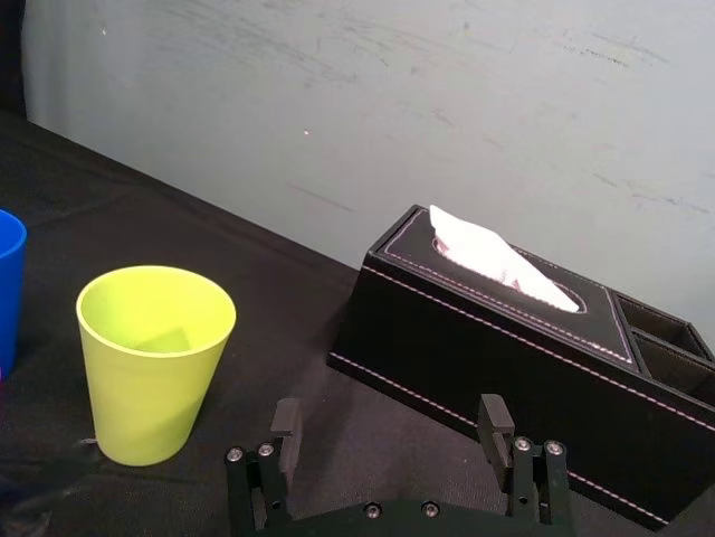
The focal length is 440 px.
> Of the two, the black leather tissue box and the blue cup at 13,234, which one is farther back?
black leather tissue box
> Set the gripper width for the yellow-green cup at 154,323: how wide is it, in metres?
0.057
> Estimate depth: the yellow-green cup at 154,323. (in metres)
0.224
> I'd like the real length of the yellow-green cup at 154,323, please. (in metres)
0.093
